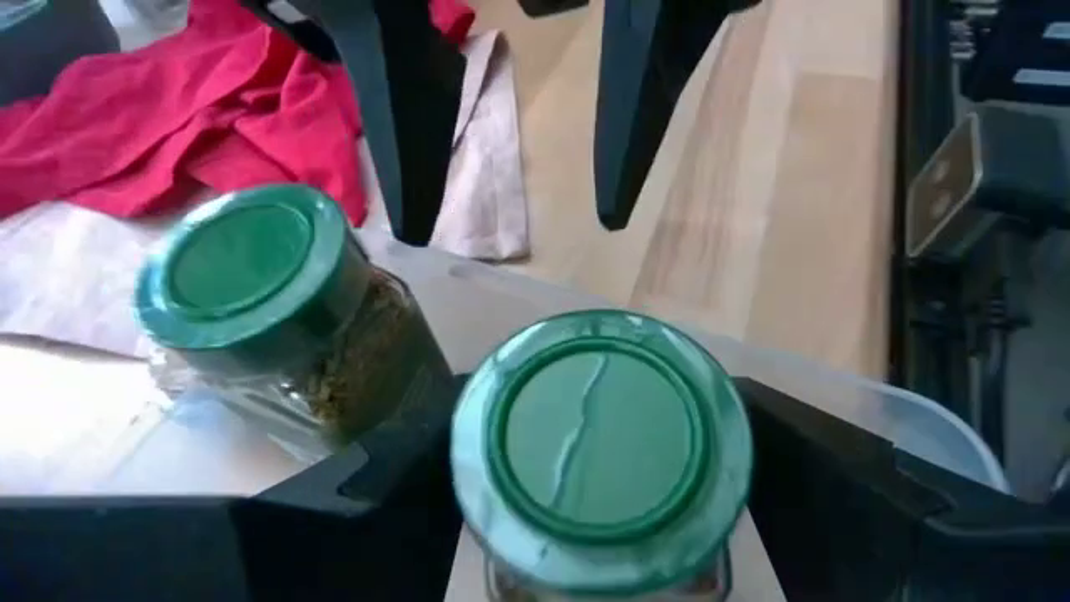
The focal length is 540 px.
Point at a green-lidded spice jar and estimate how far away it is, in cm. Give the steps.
Position in the image: (604, 452)
Opposite edges: (452, 457), (751, 454)
Span in the image = √((751 - 452)² + (457 - 454)²) = 299 px
Real span ≈ 4.4 cm
Depth = focal length × real span / span in the image = 540 × 4.4 / 299 = 7.9 cm
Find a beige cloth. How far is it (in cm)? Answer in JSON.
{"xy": [480, 228], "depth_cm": 25.8}
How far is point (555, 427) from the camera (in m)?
0.08
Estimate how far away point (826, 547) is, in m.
0.07
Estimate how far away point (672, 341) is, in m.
0.09
